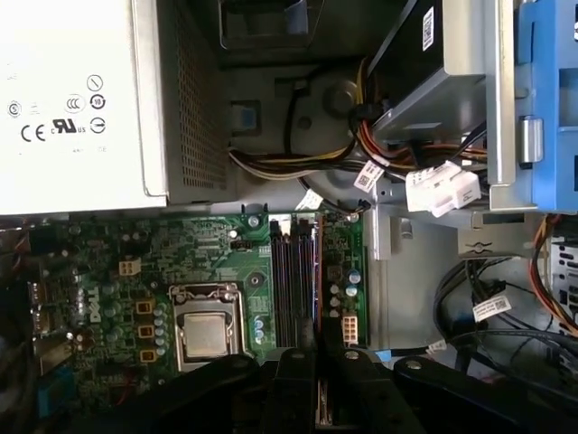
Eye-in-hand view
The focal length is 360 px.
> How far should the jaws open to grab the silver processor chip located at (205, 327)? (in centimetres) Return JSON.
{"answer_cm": 3.1}
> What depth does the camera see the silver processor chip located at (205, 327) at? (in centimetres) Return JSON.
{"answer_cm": 26.1}
